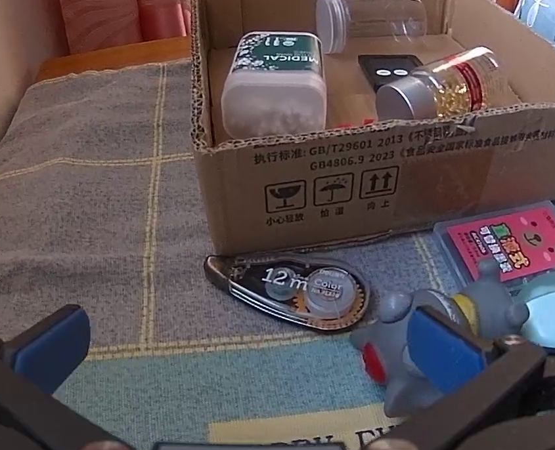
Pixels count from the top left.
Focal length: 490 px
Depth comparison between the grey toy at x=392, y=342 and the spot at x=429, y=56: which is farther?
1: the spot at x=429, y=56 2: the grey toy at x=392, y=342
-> 1: the spot at x=429, y=56
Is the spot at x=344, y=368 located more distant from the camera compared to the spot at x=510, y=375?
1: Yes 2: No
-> 1: Yes
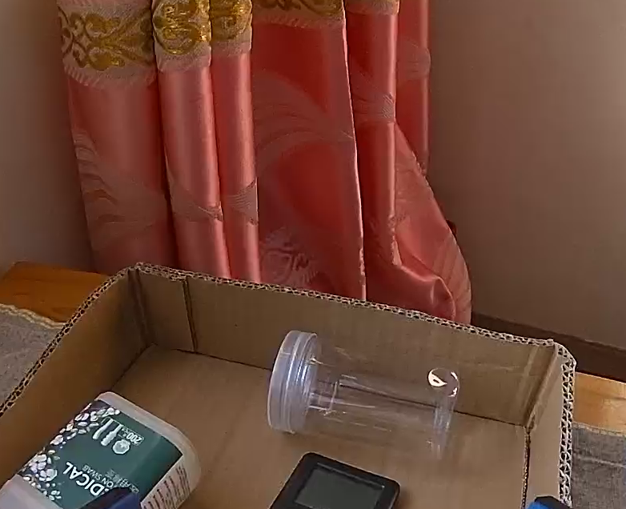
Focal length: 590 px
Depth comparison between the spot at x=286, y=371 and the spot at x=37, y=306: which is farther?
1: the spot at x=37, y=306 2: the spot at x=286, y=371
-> 1: the spot at x=37, y=306
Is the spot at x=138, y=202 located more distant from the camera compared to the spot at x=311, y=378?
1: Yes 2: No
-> 1: Yes
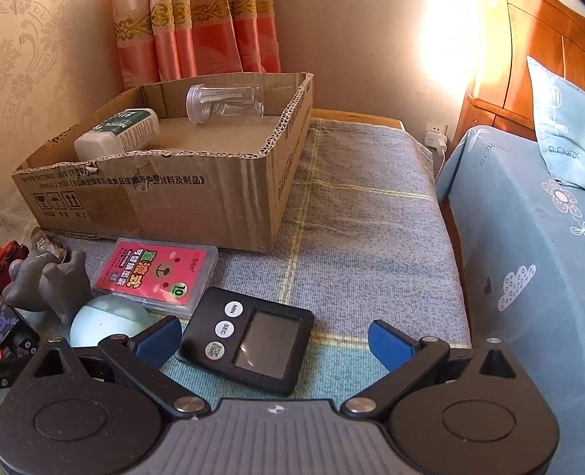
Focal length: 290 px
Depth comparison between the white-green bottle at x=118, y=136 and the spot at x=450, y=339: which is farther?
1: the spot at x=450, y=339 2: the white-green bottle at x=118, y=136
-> 2: the white-green bottle at x=118, y=136
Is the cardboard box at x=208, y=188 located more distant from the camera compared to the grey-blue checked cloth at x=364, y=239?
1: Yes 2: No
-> 2: No
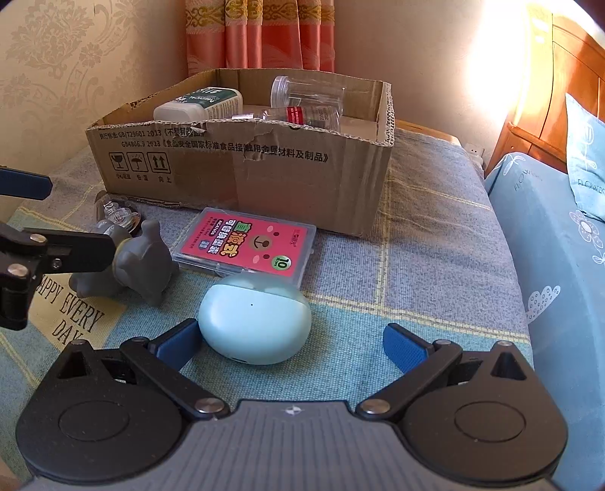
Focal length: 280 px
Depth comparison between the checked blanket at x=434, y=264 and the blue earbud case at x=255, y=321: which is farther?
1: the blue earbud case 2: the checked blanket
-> 2: the checked blanket
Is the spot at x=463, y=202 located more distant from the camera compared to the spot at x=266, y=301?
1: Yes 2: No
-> 1: Yes
